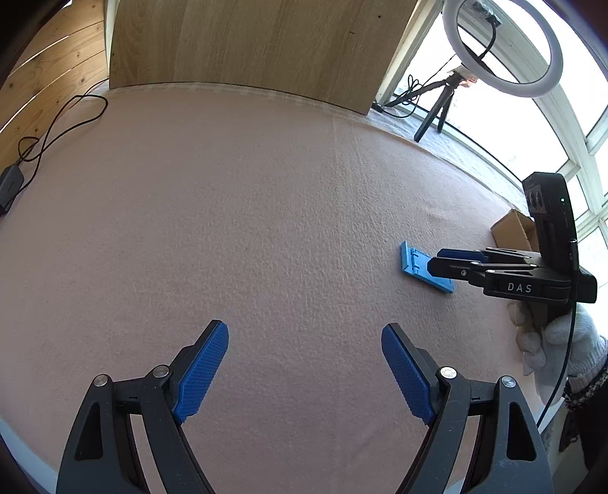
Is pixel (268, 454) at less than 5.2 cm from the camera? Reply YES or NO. NO
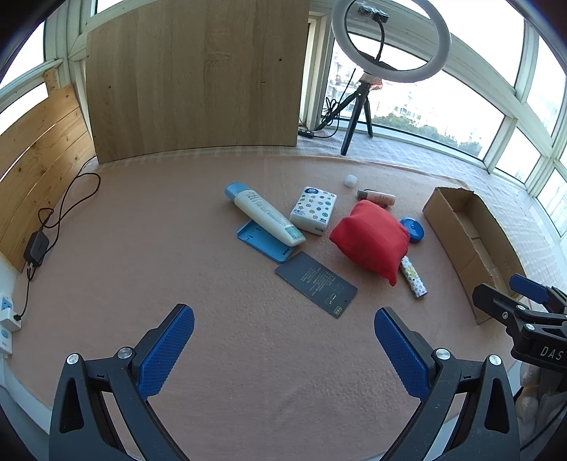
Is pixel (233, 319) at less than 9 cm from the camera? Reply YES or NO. NO
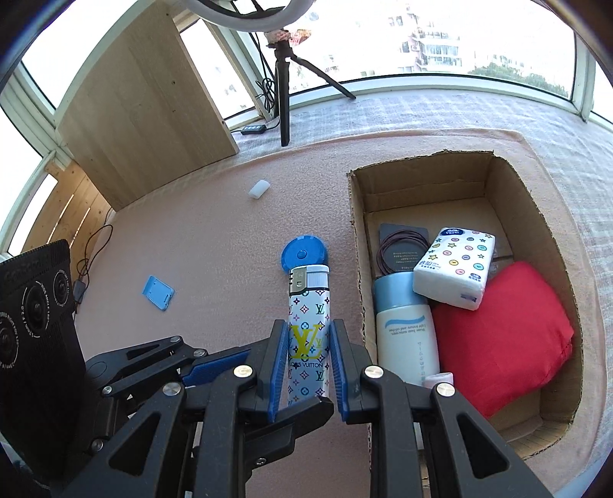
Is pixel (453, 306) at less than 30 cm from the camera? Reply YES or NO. YES
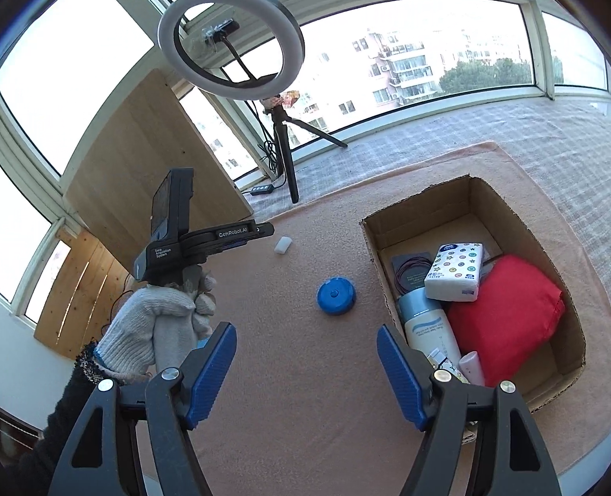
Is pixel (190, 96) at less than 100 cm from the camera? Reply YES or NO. YES
